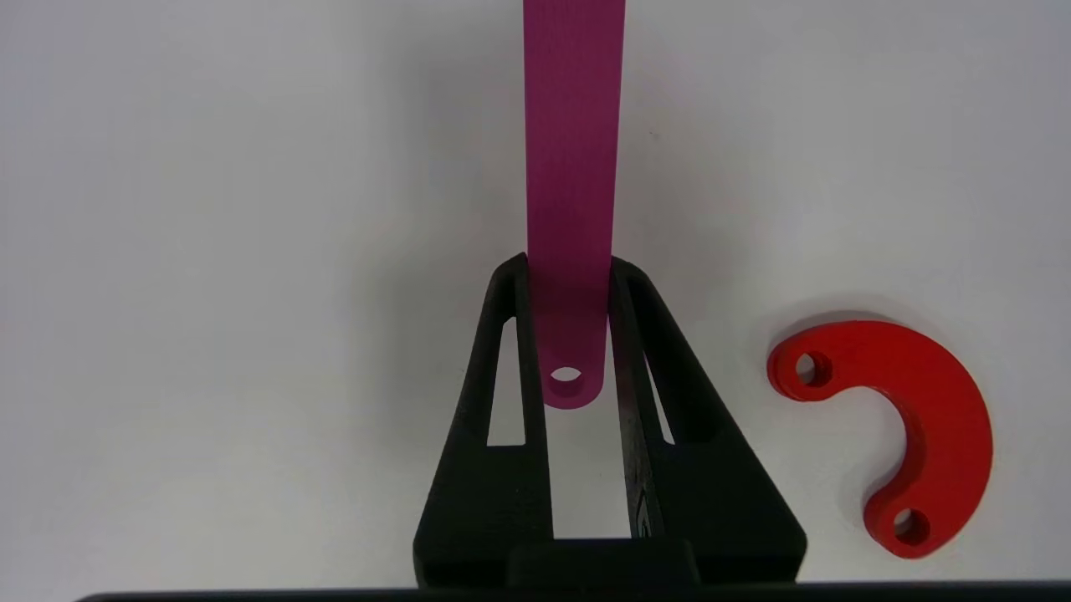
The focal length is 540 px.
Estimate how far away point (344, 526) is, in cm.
15.8
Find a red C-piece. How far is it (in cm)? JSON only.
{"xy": [868, 354], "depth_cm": 14.7}
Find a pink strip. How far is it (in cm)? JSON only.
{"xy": [574, 28], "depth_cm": 9.9}
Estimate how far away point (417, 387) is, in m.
0.158
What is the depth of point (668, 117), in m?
0.159
